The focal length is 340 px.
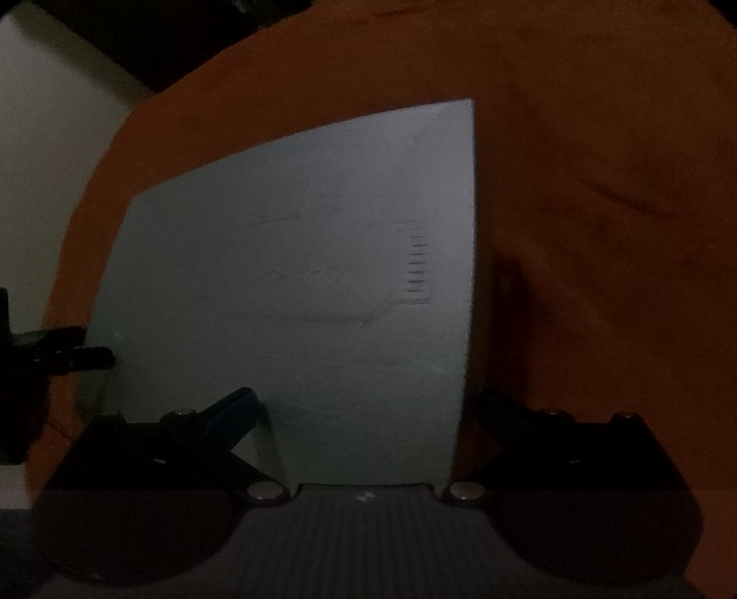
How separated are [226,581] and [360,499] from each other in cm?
2.9

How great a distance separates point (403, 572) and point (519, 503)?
0.083ft

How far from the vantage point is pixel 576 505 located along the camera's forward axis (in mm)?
47

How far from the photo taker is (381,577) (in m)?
0.038

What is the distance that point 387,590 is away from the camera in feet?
0.116

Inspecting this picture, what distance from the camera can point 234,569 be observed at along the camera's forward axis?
36 millimetres

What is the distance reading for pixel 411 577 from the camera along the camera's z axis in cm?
3.8

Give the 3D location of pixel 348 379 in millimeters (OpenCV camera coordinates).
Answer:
(-9, 21, 117)

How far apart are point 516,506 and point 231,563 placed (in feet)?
0.158

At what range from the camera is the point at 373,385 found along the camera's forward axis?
0.114m

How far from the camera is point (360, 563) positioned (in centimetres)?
4.1

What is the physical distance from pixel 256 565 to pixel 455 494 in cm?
3.7

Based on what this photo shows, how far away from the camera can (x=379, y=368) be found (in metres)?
0.115

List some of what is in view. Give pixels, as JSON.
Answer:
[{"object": "orange cloth", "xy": [599, 208]}]

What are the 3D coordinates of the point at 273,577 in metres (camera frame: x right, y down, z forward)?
(-0.014, 0.036, 0.036)
